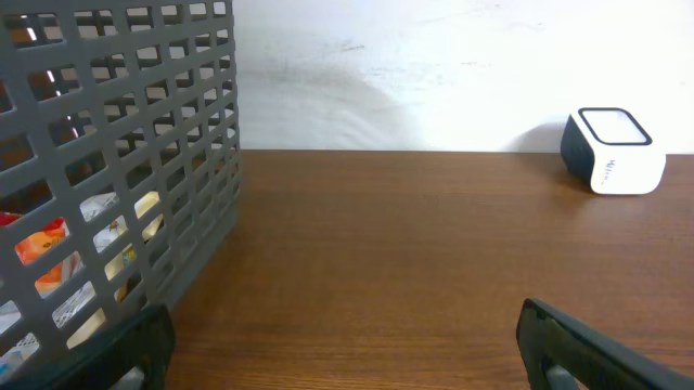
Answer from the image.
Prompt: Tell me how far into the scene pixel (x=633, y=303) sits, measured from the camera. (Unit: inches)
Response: about 12.3in

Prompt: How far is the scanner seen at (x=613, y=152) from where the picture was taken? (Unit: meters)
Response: about 0.453m

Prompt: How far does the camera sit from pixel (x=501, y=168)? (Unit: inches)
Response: about 21.6in

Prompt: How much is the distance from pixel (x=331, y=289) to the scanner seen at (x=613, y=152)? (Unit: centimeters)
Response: about 40.7cm

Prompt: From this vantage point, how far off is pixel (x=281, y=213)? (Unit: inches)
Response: about 17.8in

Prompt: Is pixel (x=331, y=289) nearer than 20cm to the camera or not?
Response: no

